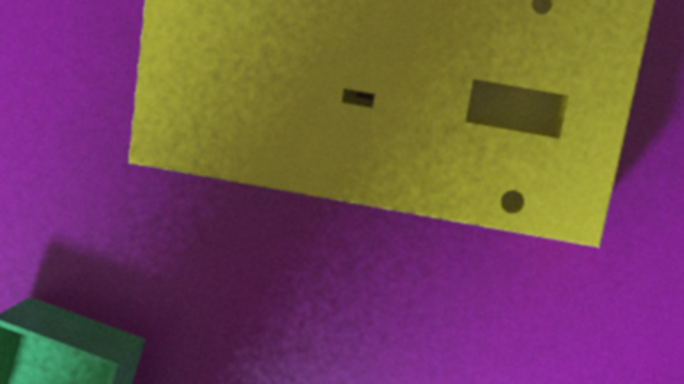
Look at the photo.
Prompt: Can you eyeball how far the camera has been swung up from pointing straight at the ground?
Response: 12 degrees

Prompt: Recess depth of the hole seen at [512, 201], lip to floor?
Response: 0.7 centimetres

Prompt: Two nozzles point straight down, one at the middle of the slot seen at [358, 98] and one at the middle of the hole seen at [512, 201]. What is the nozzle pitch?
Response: 6.0 centimetres

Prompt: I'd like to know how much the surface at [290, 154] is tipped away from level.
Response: 0 degrees

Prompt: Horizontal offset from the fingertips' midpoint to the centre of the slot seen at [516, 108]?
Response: 4.8 centimetres

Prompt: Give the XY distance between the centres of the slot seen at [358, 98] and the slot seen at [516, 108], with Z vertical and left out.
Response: 5.1 centimetres

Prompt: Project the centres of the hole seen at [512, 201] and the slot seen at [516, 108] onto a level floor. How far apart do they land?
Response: 3.0 centimetres

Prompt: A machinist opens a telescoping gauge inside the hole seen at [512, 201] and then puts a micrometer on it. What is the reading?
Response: 0.8 centimetres

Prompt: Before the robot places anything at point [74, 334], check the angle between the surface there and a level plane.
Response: 90 degrees

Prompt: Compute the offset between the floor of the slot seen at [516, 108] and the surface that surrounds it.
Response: 1.8 centimetres

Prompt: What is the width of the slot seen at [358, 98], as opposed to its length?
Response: 0.5 centimetres

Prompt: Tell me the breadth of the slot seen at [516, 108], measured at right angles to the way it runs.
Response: 1.4 centimetres

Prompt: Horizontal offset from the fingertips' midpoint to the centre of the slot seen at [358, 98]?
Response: 6.2 centimetres

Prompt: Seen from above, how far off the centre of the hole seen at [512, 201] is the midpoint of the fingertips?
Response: 2.1 centimetres

